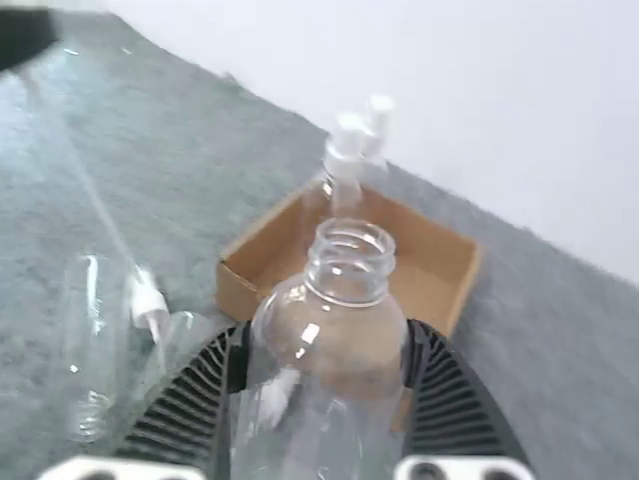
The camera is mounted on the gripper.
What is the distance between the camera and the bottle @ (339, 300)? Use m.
0.112 m
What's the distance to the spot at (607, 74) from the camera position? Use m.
0.395 m
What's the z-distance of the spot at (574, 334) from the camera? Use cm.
36.8 cm
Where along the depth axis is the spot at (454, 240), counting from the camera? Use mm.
381 mm
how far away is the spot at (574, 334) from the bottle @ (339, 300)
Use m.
0.329 m
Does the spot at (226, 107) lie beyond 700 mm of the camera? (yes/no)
no
